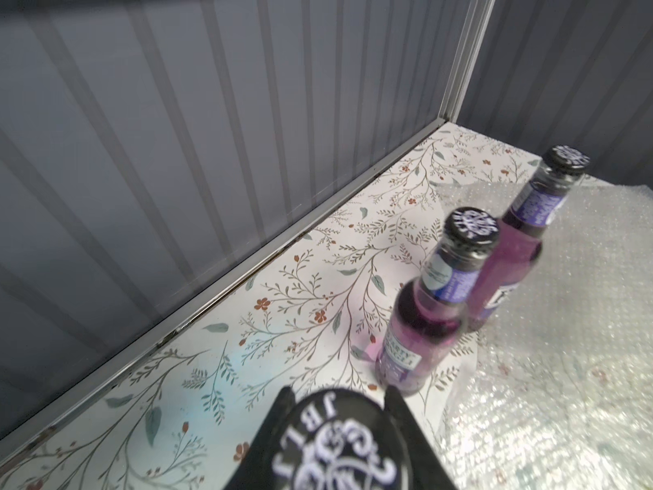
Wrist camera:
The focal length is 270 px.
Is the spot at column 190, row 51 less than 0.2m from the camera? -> No
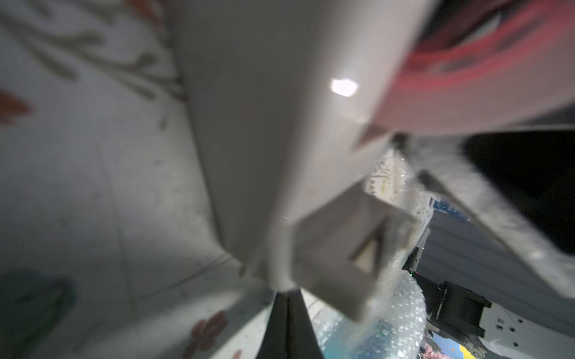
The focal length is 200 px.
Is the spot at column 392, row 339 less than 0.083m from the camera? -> No
